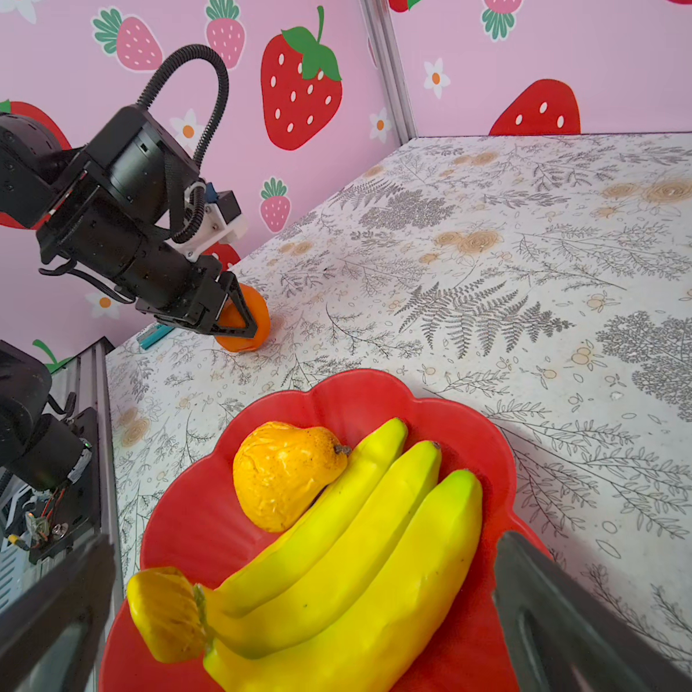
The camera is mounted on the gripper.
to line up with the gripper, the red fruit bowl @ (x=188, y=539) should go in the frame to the right.
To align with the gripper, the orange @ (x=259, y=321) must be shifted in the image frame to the right.
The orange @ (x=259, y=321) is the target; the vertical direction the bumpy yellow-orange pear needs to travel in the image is up.
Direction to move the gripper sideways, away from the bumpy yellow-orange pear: right.
